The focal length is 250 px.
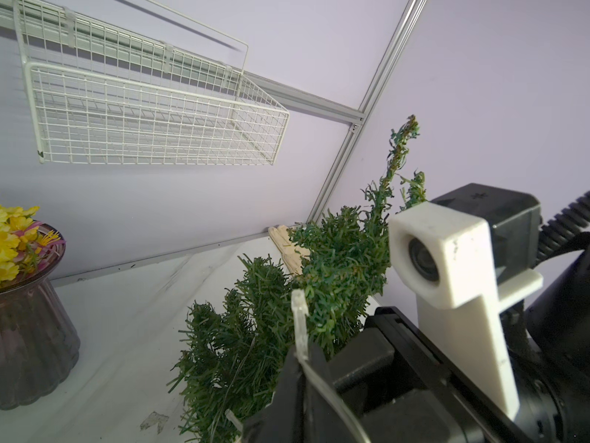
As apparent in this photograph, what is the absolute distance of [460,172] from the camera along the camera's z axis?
59.5cm

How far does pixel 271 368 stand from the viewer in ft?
0.823

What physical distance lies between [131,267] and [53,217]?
159 millimetres

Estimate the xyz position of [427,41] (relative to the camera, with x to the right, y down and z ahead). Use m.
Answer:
(0.336, -0.426, 0.604)

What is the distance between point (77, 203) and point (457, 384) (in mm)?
547

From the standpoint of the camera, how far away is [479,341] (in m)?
0.091

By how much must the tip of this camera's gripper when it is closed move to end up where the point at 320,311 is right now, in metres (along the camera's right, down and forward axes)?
(0.010, 0.001, 0.053)

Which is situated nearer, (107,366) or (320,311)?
(320,311)

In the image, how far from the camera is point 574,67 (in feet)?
1.433

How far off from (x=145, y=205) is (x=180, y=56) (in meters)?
0.272

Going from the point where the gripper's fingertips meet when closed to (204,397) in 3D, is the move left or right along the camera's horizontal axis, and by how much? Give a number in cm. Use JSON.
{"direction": "left", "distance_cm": 3.4}

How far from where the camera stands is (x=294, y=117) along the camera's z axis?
23.69 inches

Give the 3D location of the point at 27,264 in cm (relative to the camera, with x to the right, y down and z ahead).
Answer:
(-25.6, 3.9, 25.4)

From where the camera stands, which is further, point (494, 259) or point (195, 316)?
point (195, 316)

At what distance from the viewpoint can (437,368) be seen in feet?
0.343

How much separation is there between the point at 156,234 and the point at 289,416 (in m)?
0.582

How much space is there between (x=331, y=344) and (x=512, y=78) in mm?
670

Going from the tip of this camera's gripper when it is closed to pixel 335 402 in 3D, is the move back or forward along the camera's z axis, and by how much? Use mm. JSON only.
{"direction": "back", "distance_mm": 28}

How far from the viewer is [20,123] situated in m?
0.334

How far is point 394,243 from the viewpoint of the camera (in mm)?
104

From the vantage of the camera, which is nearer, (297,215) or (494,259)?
(494,259)

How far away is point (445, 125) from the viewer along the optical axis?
23.74 inches

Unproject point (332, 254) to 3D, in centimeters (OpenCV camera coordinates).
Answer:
(2.5, 2.0, 16.1)

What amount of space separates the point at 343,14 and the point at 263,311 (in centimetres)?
57.3

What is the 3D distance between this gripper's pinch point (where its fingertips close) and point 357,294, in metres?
0.071

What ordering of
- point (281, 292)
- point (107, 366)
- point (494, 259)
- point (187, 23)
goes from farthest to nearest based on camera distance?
point (107, 366)
point (187, 23)
point (281, 292)
point (494, 259)

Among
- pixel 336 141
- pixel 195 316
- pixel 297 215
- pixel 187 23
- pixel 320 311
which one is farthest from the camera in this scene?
pixel 297 215
